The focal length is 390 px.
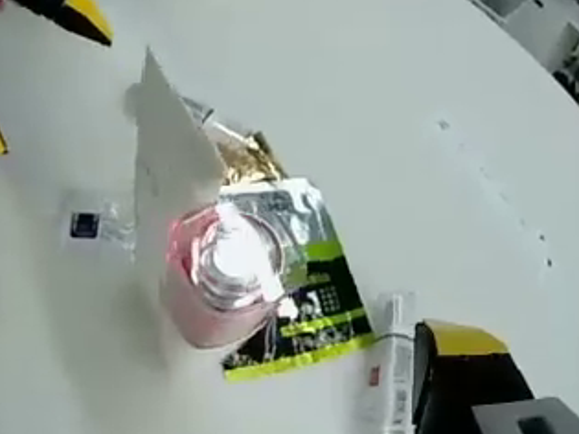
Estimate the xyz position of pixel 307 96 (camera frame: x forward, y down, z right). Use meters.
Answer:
(0.431, -0.136, 0.024)

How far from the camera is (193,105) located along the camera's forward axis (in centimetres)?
33.2

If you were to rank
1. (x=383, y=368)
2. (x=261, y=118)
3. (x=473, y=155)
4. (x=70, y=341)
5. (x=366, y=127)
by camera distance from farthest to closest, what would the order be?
(x=473, y=155) > (x=366, y=127) > (x=261, y=118) > (x=383, y=368) > (x=70, y=341)

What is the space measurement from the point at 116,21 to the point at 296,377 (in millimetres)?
455

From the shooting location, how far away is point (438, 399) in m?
0.084

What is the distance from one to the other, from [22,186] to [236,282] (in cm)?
25.8

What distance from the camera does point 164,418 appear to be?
0.226 meters

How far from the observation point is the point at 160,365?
0.243 m

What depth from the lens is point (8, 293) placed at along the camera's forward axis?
8.90 inches

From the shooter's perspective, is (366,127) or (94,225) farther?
(366,127)

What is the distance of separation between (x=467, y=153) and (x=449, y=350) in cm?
42.9

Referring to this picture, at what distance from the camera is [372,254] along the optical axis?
34.3cm

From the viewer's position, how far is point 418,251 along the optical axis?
14.21 inches

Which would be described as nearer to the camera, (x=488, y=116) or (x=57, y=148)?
(x=57, y=148)

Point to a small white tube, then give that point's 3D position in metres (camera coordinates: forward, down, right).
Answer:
[390, 368], at (0.262, 0.110, 0.077)

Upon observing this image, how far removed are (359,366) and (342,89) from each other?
31.9 centimetres

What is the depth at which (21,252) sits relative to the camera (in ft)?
0.800

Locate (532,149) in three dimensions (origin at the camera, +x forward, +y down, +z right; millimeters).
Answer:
(539, -87, 402)
